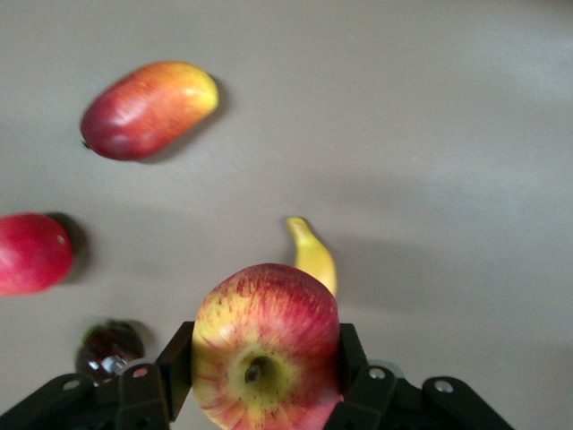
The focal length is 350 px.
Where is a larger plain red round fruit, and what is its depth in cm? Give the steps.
Location: (31, 253)
Endpoints: (36, 213), (36, 292)
Apparent size = 292 - 213 = 79 px
True size ~ 7.0 cm
Distance from the camera = focal length * true size / apparent size = 350 * 7.0 / 79 = 31.0 cm
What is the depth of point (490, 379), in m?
0.369
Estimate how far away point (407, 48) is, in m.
0.325
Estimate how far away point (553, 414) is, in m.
0.374
